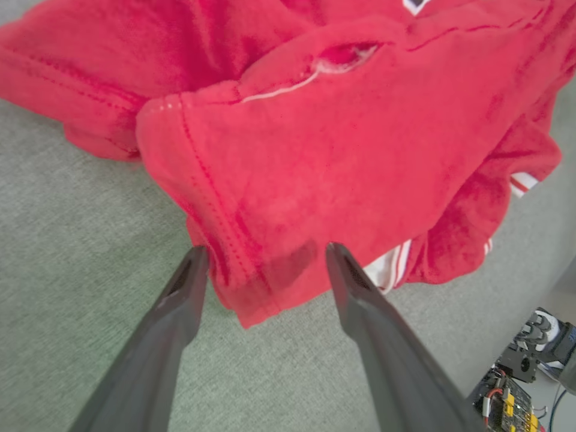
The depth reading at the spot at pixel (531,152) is 0.174m.
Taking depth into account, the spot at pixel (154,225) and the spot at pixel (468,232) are 0.163m apart.
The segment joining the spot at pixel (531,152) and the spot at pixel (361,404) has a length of 0.178m.
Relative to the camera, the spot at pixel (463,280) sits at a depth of 0.209m.
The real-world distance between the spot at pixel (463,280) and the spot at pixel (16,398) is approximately 0.253m.
